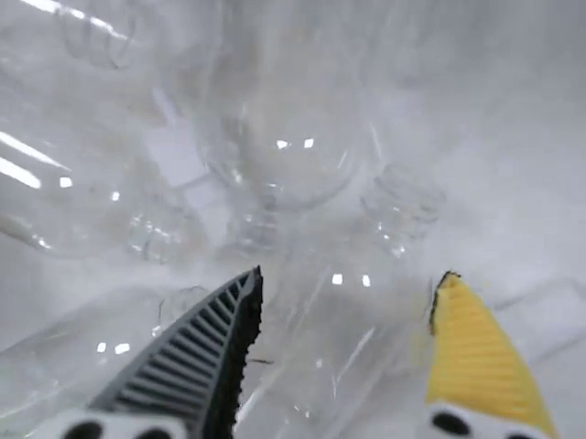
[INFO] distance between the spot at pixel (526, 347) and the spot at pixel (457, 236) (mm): 48
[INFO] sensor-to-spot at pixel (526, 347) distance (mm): 143
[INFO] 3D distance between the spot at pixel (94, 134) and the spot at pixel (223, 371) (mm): 105
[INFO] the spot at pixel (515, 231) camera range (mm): 131
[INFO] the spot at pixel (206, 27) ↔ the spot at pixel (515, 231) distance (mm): 117
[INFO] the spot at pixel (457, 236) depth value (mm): 136
